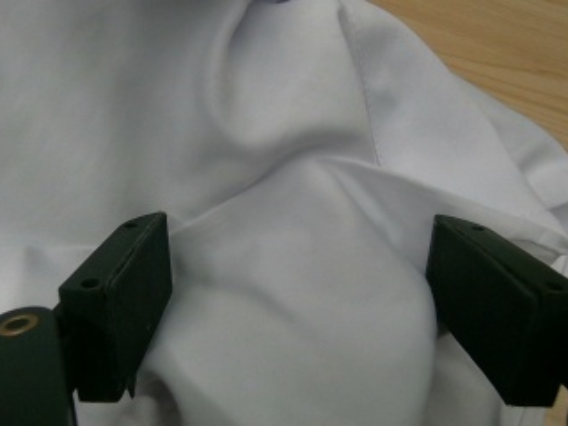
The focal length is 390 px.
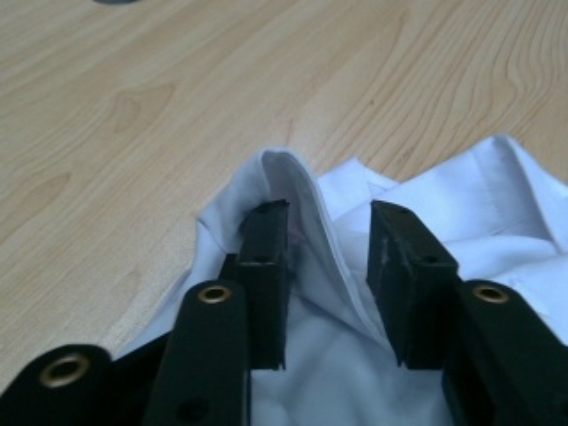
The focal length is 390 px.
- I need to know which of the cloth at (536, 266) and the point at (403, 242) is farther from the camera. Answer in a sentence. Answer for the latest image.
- The cloth at (536, 266) is more distant.
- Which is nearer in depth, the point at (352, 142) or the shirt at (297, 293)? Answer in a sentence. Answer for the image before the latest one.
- The shirt at (297, 293) is closer.
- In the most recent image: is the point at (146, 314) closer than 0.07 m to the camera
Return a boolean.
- false
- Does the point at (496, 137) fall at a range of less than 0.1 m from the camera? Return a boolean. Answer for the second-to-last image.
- false
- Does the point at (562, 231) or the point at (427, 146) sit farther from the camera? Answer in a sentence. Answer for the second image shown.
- That's the point at (427, 146).
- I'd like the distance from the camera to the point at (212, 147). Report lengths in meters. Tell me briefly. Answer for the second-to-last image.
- Depth: 0.117 m.
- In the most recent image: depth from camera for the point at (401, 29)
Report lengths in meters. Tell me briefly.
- Roughly 0.223 m from the viewpoint.
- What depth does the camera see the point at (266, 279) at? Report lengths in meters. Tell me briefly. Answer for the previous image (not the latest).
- Looks like 0.096 m.
